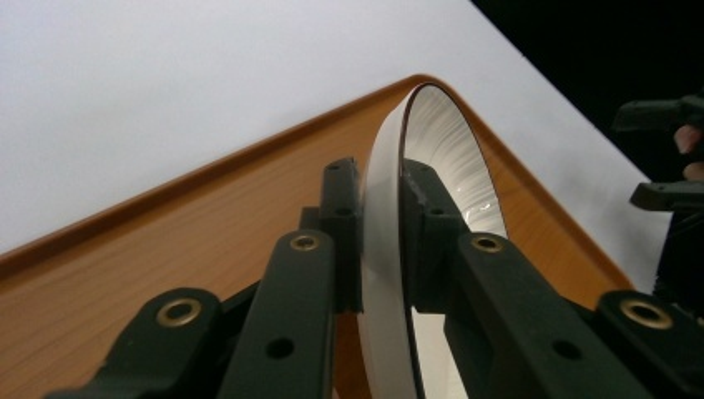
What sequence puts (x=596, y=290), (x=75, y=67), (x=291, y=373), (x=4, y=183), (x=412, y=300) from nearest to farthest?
(x=291, y=373) → (x=412, y=300) → (x=4, y=183) → (x=75, y=67) → (x=596, y=290)

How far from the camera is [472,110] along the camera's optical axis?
12.51 inches

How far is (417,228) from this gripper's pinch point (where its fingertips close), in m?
0.028

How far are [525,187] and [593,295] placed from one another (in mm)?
100

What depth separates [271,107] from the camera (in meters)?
0.238

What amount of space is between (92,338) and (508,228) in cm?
26.3

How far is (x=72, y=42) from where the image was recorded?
0.199m

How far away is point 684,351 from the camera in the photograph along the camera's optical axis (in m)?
0.053

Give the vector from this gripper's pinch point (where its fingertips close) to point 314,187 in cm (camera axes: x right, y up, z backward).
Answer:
(-2.7, 0.3, -11.0)

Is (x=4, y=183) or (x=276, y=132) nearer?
(x=4, y=183)

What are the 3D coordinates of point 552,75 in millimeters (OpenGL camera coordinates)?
(453, 281, -811)

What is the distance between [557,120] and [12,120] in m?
0.464

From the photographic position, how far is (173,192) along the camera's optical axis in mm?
175

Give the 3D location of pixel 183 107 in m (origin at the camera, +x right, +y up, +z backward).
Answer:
(-0.098, 0.054, -0.209)

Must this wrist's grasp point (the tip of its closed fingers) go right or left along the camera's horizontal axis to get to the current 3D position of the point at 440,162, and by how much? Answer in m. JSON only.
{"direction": "right", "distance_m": 0.043}

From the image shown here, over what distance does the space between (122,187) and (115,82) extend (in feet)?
0.219

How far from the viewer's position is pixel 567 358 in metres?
0.052

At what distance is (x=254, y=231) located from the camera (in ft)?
0.617

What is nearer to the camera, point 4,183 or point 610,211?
point 4,183

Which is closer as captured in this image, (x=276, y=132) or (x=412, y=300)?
(x=412, y=300)

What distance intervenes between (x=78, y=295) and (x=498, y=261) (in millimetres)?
159

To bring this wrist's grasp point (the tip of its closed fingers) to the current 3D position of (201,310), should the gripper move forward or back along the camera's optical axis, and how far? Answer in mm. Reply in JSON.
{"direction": "back", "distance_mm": 47}

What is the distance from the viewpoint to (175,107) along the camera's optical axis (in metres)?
0.207

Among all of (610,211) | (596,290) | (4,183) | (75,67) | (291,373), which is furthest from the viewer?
(610,211)

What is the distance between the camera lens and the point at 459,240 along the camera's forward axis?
0.078 metres

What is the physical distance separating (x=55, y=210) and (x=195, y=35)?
0.143 m

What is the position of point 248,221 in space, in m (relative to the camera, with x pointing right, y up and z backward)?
(-0.055, -0.012, -0.189)
